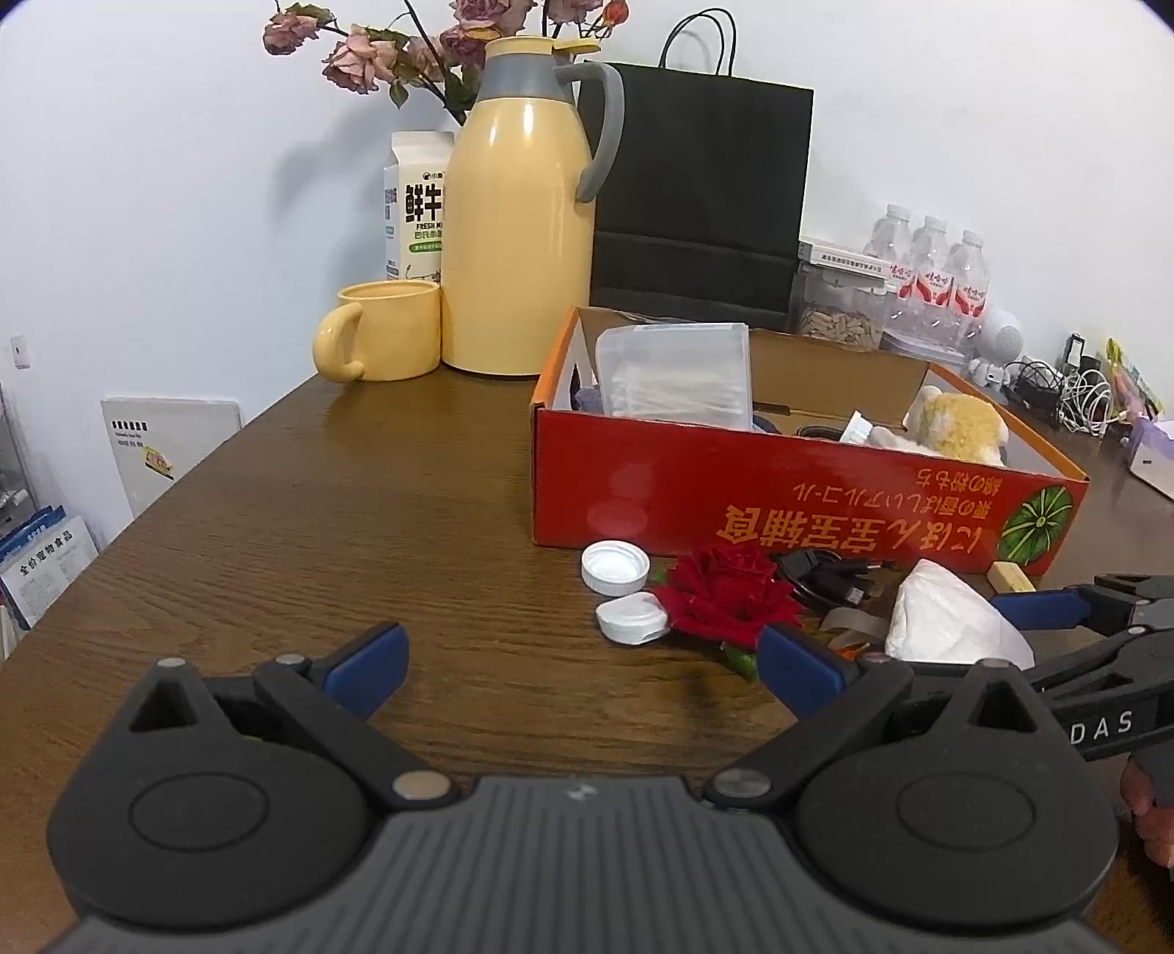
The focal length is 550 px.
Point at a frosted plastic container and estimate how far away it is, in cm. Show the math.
Position in the image: (658, 372)
Endpoints: (599, 379), (749, 376)
Size in the image = sqrt((749 - 599)^2 + (379 - 376)^2) = 150 px
Real size ≈ 8.4 cm
Distance = focal length * real size / size in the image = 550 * 8.4 / 150 = 30.8 cm
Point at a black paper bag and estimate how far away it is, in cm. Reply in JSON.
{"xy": [698, 207], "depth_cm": 52.6}
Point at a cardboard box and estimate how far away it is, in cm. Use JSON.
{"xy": [670, 488], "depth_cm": 24.0}
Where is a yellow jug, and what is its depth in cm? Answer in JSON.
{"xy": [523, 180], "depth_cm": 39.5}
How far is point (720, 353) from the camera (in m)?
0.285
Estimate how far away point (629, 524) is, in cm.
25.2
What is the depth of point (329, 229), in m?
0.661
